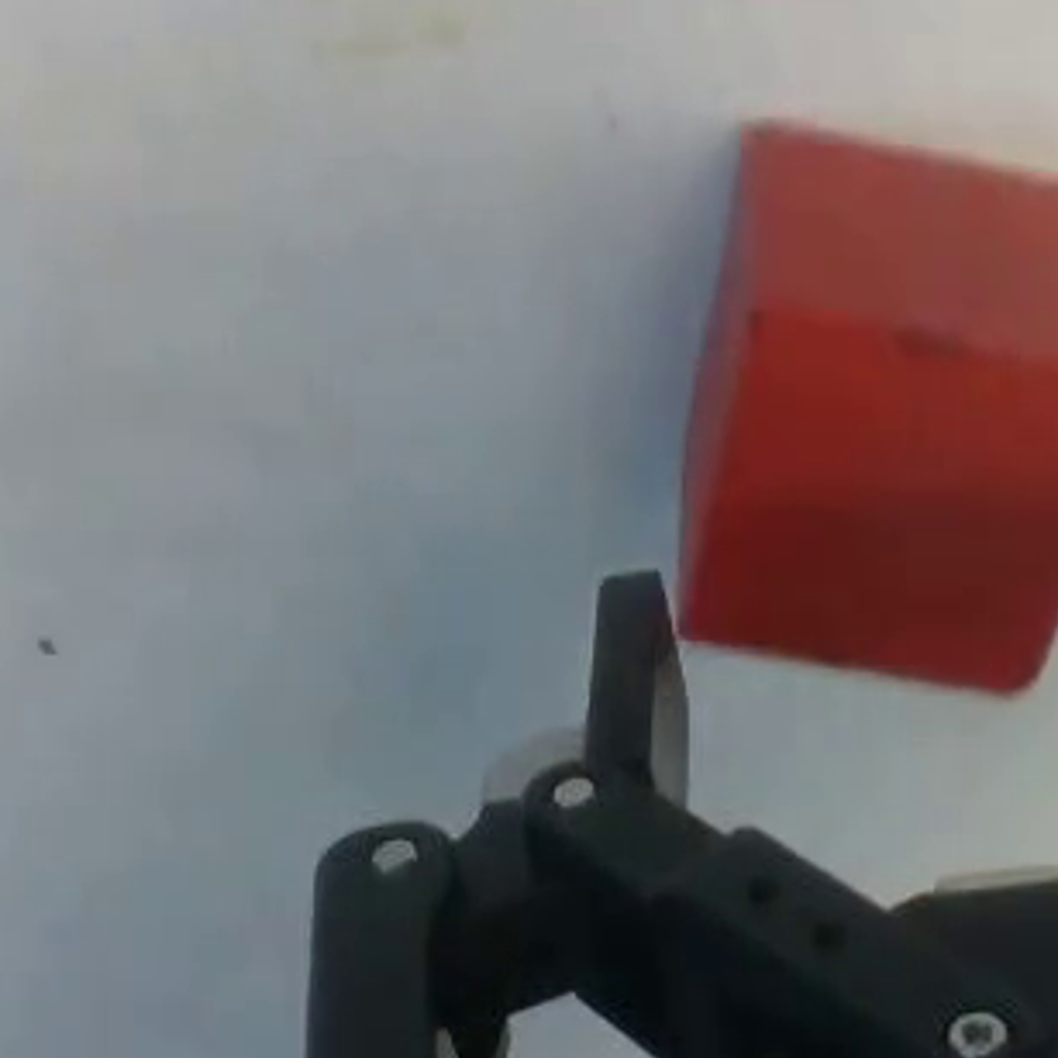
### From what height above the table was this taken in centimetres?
26.8 cm.

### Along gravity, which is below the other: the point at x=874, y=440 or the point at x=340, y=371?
The point at x=340, y=371.

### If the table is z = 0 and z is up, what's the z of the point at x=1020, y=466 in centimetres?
5.0 cm.

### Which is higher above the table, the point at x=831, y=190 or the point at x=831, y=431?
The point at x=831, y=431.

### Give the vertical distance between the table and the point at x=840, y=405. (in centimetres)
5.0 cm.

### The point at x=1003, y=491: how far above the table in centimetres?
5.0 cm.

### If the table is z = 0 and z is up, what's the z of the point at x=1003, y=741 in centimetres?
0.0 cm.

